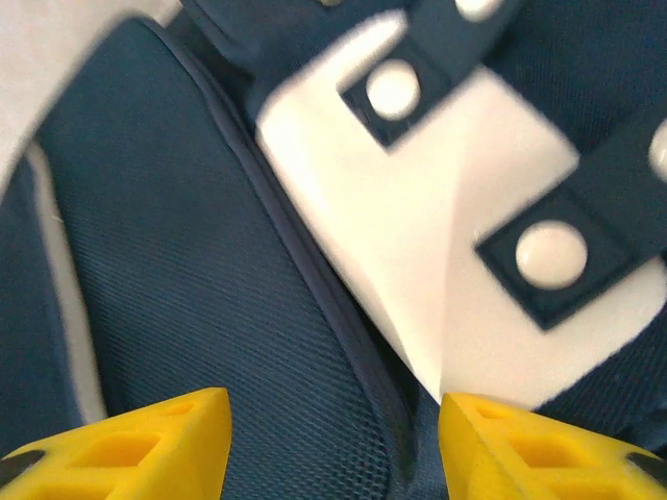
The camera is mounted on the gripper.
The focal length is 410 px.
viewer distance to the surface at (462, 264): 10 centimeters
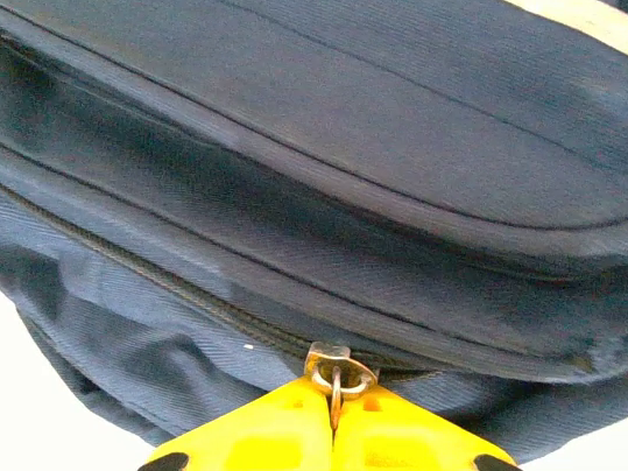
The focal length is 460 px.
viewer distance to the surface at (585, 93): 9 centimeters
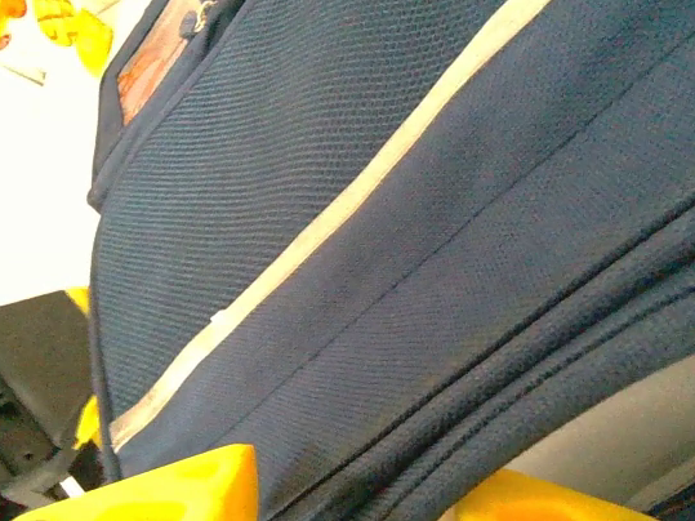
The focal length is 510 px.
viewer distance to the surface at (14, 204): 57 centimeters
